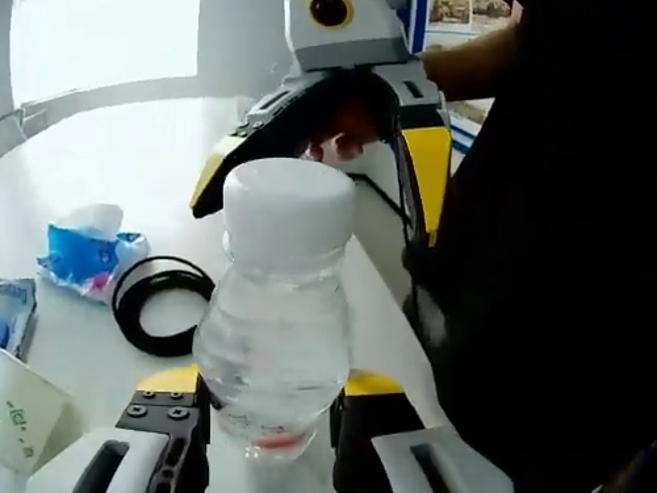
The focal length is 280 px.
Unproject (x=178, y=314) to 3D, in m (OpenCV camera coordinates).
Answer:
(-0.141, 0.067, 0.235)

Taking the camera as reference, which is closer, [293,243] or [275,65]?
[293,243]

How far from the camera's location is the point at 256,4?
1.352m

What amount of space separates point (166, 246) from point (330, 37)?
0.974ft

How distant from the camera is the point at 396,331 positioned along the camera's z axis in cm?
27.4

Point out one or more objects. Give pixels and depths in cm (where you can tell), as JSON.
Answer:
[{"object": "tipped paper cup", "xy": [20, 410]}, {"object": "blue tissue pack", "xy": [87, 253], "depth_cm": 23.4}, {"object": "clear water bottle", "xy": [271, 326]}, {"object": "white table", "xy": [128, 154], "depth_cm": 54.3}, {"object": "black ring", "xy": [160, 299]}]

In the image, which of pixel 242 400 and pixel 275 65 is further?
pixel 275 65

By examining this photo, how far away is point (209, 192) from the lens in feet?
0.437

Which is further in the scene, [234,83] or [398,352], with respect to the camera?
[234,83]

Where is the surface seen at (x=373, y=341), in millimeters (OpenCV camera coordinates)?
(46, 91, 260)

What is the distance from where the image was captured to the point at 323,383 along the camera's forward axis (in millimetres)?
78

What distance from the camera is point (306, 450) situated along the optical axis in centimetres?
16.7

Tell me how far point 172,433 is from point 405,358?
0.232 metres

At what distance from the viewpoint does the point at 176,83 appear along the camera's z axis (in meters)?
1.551

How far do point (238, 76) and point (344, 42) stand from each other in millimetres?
1968

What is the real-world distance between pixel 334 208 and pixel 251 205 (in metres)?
0.019

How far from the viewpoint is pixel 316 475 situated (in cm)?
15.1

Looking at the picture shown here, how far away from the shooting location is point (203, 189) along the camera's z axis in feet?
0.431
